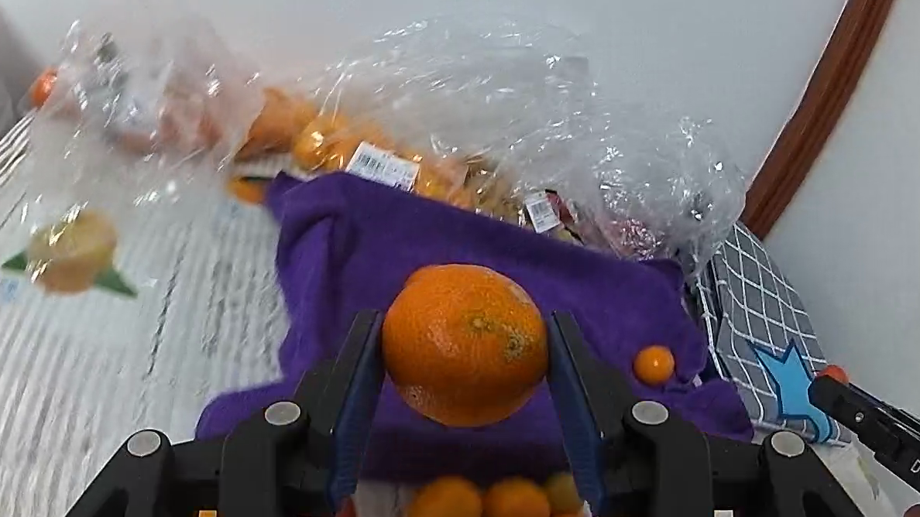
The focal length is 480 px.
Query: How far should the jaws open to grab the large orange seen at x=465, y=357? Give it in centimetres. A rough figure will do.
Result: 4 centimetres
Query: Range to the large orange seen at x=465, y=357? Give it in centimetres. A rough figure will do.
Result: 10 centimetres
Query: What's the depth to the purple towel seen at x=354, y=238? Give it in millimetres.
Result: 333 millimetres
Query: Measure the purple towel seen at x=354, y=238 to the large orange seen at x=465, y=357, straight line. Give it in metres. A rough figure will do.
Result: 0.25 metres
